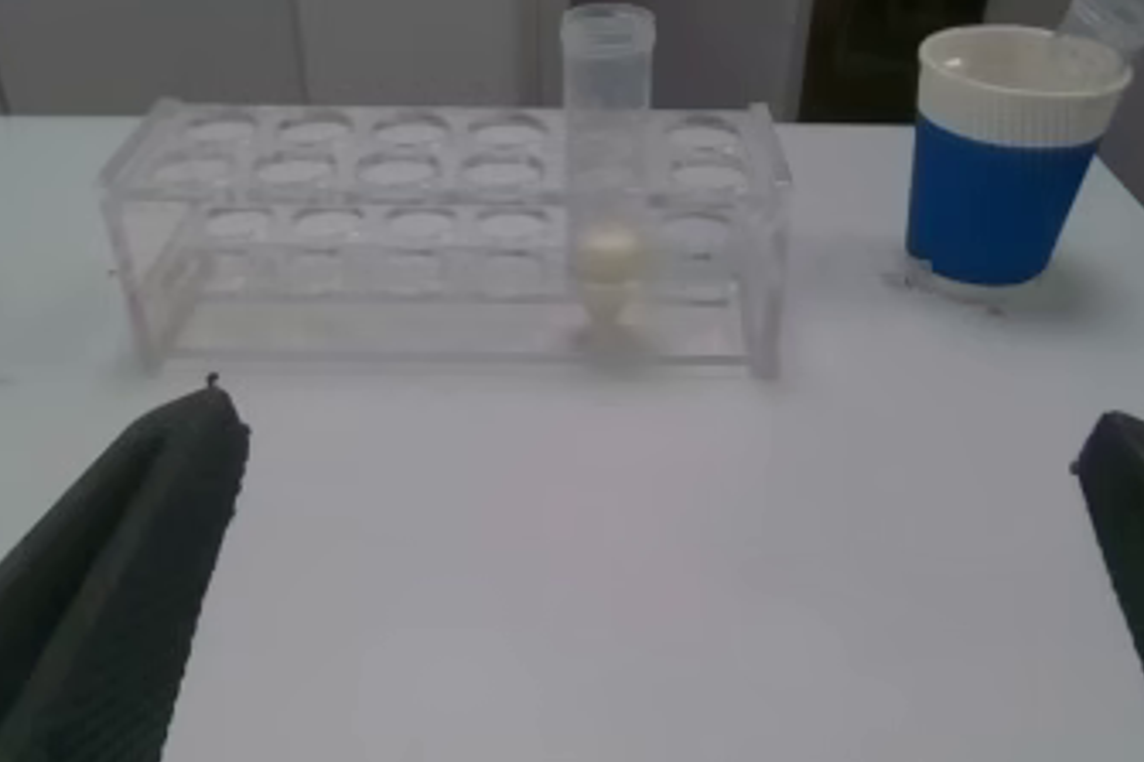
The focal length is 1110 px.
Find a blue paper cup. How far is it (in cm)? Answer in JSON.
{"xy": [1005, 169], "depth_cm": 41.5}
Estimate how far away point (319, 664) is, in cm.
30.5
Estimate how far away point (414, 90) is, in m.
1.215
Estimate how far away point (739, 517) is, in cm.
35.3
